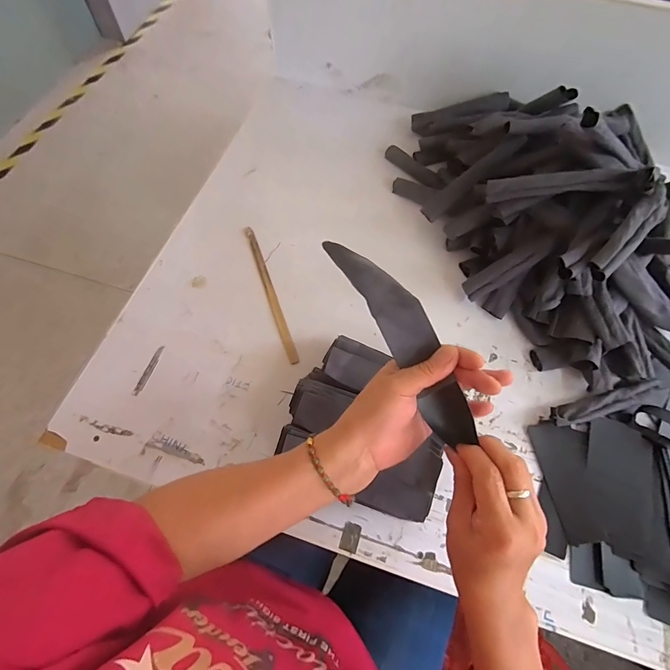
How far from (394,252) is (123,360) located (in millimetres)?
458

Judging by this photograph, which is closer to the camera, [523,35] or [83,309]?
[523,35]

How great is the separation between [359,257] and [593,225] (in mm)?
380

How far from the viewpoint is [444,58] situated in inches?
31.81

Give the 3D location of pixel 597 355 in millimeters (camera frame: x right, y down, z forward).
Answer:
(373, 30, 551)

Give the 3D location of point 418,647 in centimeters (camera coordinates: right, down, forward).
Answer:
(10.5, 39.0, 48.9)

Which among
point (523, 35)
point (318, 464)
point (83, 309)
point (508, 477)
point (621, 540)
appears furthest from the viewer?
point (83, 309)

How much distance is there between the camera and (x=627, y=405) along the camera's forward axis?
551 mm

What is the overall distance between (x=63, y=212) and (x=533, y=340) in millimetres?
1980

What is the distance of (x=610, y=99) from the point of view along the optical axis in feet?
2.78

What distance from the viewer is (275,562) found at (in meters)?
0.52

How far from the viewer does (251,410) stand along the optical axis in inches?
21.78

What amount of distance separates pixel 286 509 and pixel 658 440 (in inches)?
20.92

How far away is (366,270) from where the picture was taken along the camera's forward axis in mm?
361

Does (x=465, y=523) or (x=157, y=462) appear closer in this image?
(x=465, y=523)

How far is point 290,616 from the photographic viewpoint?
370 millimetres

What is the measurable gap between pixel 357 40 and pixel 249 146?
31.5 centimetres

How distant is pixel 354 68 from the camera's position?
827mm

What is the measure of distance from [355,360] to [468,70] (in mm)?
724

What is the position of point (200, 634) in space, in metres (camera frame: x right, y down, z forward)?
(-0.090, 0.200, 0.261)

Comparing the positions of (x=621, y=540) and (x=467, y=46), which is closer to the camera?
(x=621, y=540)

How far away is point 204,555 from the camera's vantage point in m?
0.34

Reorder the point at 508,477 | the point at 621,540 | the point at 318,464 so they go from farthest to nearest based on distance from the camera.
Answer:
the point at 621,540, the point at 318,464, the point at 508,477
